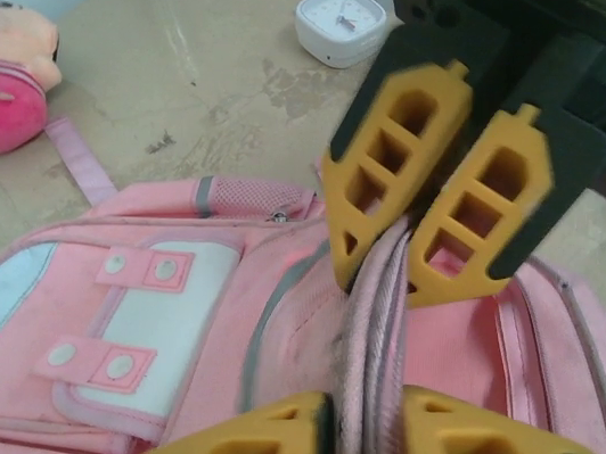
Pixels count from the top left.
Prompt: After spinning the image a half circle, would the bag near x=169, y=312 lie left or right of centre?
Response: Right.

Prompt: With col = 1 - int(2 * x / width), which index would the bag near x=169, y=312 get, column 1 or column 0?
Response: Column 1.

